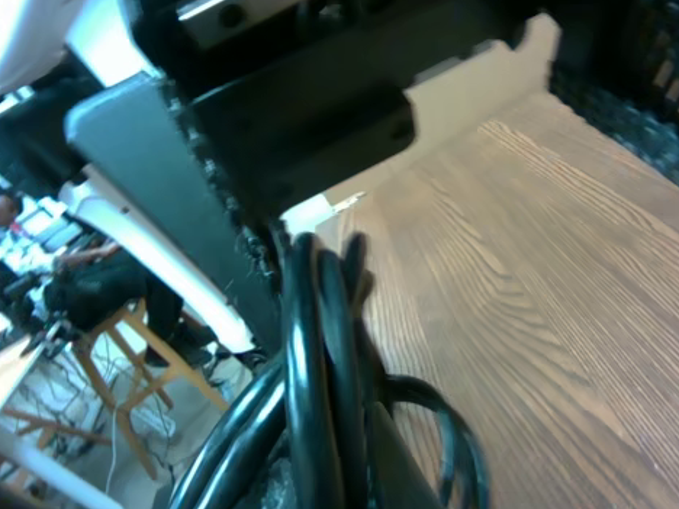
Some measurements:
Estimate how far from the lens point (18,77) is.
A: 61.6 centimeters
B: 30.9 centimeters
B
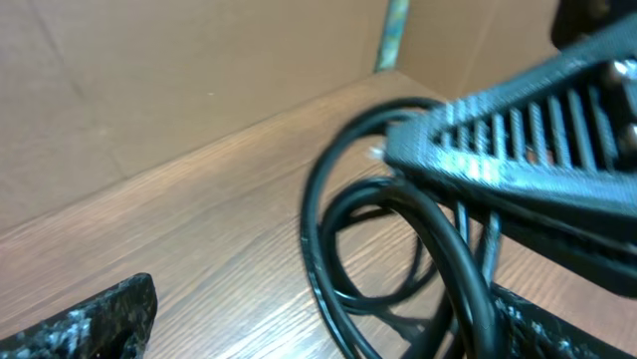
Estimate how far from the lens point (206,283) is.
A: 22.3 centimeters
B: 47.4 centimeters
B
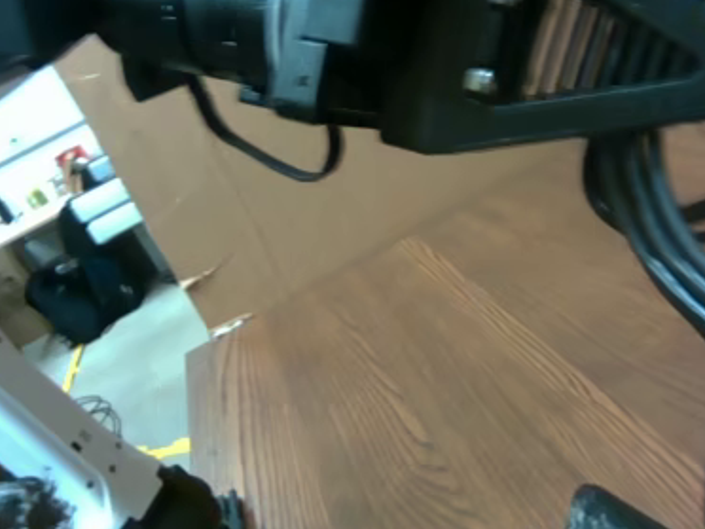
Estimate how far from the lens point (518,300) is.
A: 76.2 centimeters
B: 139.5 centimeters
A
